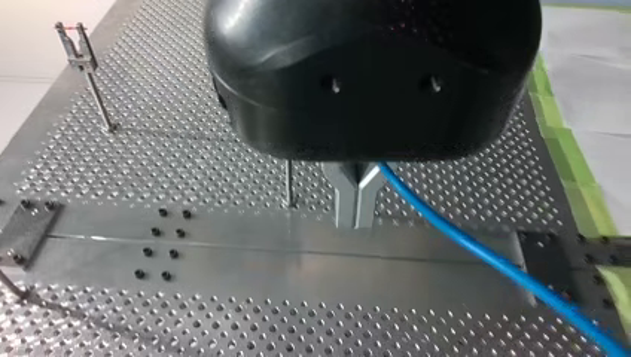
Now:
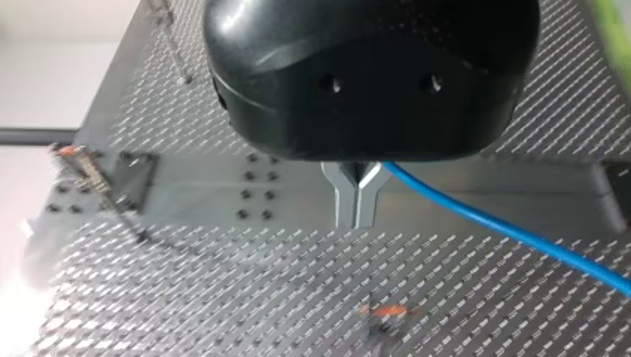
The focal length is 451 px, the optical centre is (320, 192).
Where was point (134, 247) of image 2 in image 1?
[14, 307]
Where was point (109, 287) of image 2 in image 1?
out of view
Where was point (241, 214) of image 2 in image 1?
[139, 274]
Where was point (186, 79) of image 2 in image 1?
[111, 127]
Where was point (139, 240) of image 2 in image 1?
[20, 299]
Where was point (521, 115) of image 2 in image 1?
[444, 182]
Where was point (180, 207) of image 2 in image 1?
[75, 263]
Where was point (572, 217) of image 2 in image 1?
[484, 291]
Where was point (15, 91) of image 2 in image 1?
out of view
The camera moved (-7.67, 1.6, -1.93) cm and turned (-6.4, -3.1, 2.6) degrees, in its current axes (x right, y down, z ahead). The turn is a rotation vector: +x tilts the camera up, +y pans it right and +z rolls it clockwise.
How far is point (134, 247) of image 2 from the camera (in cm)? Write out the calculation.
Match in image 1: (14, 307)
Lens distortion: small
Without the rotation = (14, 307) rotated by (6.4, 3.1, -2.6) degrees = (59, 264)
Disparity in x = 59 - 134 = -75 px
Pixels from centre = 59 - 320 = -261 px
Depth = (focal length * move right - pixels from centre * move ahead) / disparity = (451 * (-7.67) - (-261) * (-1.93)) / (-75) = (-3459.17 - 503.73) / (-75) = -3962.9 / (-75) = 52.8 cm
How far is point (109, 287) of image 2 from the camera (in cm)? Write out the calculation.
Match in image 1: out of view, so can't triangulate
Depth ≈ 50.6 cm
